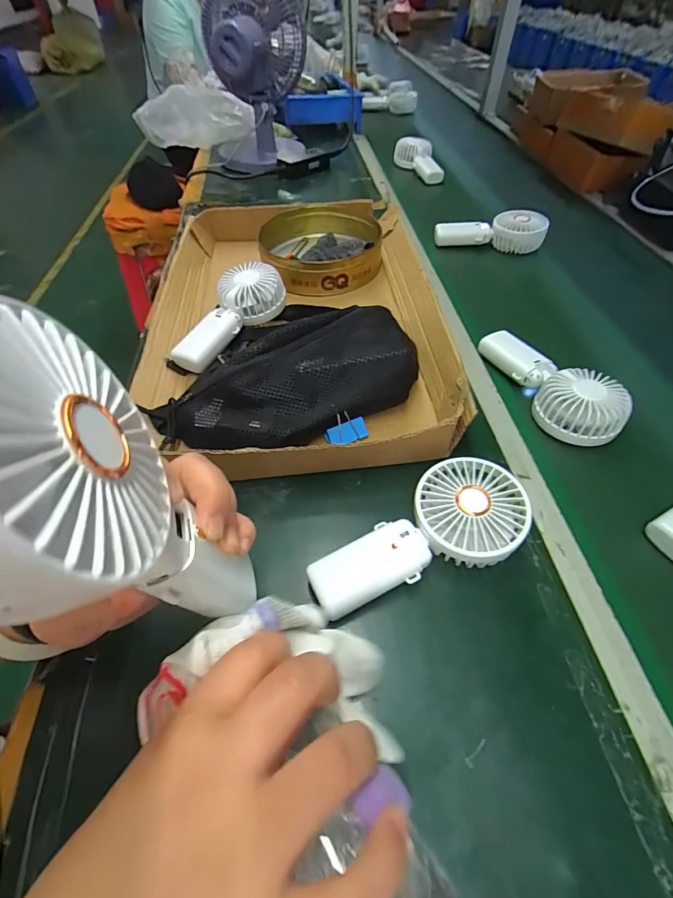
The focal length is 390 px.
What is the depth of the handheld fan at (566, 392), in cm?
44.6
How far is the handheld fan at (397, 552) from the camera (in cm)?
31.0
